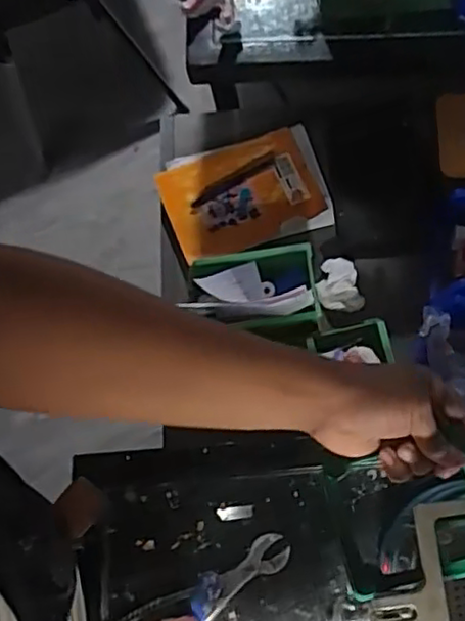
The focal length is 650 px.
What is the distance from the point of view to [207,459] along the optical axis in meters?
0.65

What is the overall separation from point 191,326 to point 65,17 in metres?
1.03

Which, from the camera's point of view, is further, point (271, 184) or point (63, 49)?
point (63, 49)

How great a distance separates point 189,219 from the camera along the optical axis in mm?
923

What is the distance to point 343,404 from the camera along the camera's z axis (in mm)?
447

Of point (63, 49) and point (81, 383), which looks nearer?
point (81, 383)

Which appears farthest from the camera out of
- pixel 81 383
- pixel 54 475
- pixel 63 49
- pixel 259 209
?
pixel 63 49

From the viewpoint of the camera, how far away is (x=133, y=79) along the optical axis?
1443mm

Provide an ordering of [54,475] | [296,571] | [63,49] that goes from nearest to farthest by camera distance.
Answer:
[296,571] → [54,475] → [63,49]

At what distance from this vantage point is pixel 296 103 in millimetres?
987

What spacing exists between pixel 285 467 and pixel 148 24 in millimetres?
1337

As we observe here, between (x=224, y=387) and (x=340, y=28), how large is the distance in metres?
0.55

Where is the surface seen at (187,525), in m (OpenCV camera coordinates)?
(-0.041, 0.210, 0.630)

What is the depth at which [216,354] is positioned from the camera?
1.462 feet

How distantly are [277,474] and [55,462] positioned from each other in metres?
0.22

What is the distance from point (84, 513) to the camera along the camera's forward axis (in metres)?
0.55

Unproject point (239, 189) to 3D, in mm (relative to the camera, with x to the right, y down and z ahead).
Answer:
(16, -165, 924)

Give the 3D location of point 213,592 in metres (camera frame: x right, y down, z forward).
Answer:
(-0.016, 0.259, 0.585)

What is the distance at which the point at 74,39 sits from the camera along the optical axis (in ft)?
4.25

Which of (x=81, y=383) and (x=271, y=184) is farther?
(x=271, y=184)

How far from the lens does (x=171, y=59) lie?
1.71 metres

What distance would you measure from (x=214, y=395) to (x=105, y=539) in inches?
10.76
